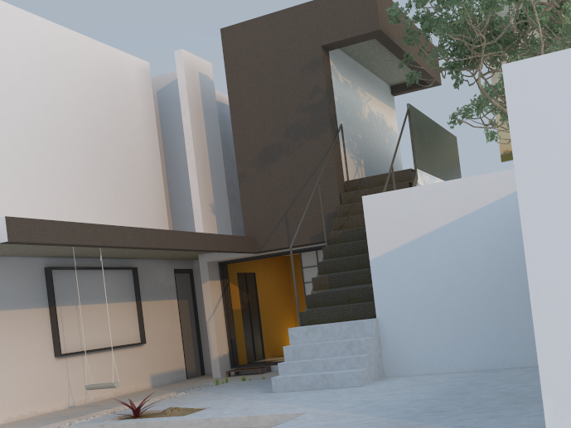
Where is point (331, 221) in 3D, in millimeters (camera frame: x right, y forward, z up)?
(730, 11515, -120)

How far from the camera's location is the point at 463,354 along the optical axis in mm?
8332

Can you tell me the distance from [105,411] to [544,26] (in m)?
7.94

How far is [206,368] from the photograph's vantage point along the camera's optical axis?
13.7 m

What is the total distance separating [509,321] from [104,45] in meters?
8.25

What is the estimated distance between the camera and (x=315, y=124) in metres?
11.8

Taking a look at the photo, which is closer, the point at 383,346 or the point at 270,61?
the point at 383,346

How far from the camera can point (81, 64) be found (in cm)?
1217

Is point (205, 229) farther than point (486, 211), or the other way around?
point (205, 229)

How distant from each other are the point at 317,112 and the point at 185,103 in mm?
2737

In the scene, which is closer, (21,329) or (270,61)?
(21,329)

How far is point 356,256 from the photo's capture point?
1025 centimetres

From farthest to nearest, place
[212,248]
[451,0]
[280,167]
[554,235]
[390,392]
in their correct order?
[280,167], [212,248], [451,0], [390,392], [554,235]

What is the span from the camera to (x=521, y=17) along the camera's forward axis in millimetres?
10517

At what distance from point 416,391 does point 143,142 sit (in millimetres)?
7870

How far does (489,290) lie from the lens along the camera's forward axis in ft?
27.1

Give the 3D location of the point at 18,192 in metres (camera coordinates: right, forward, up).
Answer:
(-3.68, 10.45, 0.28)

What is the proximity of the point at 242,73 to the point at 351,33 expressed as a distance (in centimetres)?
197

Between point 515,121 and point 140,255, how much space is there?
8491 millimetres

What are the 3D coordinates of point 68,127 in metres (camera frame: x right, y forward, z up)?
(-3.30, 11.60, 1.29)

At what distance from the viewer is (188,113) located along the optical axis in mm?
13226

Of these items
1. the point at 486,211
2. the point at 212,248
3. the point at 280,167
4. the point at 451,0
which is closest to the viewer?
the point at 486,211

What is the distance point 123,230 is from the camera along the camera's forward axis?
362 inches
